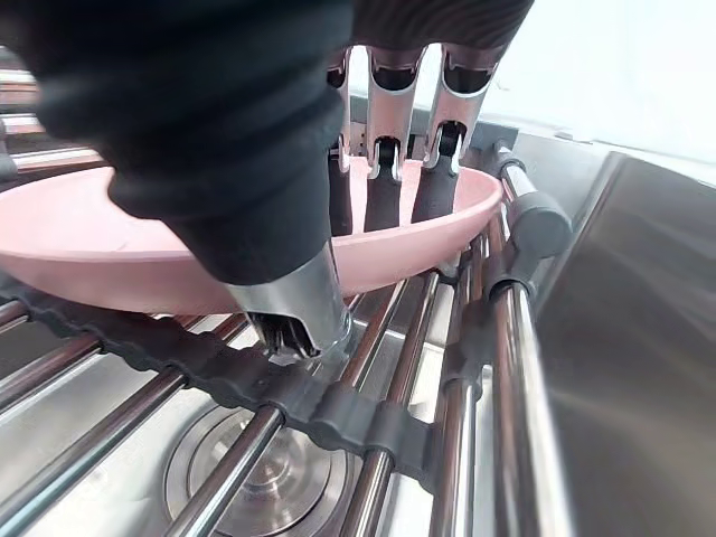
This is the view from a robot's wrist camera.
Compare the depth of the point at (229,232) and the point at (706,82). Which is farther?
the point at (706,82)

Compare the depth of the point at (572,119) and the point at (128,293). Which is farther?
the point at (572,119)

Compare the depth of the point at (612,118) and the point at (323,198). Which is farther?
the point at (612,118)

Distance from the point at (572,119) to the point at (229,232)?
40.9 cm

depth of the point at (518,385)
5.5 cm

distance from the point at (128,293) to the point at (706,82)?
47.5 cm

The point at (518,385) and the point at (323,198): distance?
4.5 cm

